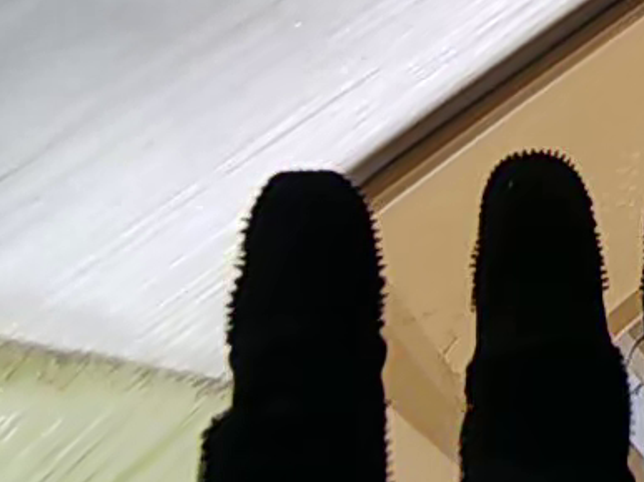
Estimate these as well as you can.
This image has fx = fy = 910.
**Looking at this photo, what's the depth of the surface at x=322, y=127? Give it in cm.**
19.7

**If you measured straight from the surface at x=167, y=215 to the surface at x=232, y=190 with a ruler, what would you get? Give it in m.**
0.013

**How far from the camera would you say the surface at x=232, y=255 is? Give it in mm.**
214

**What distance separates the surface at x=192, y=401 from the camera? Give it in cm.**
24.3

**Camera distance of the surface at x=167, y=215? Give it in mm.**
191

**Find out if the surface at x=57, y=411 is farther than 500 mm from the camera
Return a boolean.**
False

